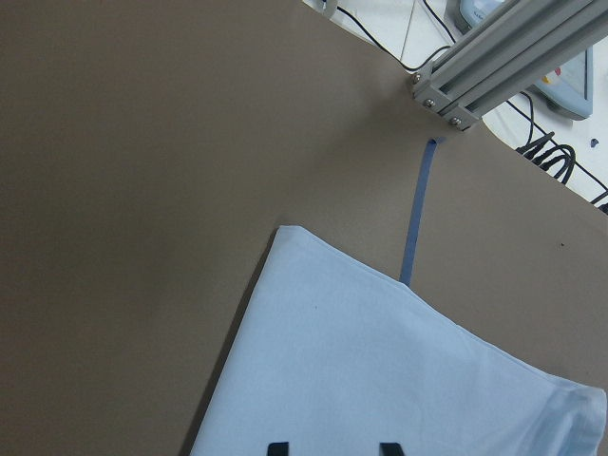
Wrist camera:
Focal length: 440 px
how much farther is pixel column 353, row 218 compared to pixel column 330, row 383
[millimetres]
50 mm
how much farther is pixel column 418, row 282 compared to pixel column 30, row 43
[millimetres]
86 mm
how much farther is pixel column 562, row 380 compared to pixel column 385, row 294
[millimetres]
63 mm
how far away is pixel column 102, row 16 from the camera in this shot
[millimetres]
288 mm
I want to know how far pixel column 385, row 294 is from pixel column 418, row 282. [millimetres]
36 mm
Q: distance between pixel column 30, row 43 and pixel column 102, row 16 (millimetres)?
50 mm
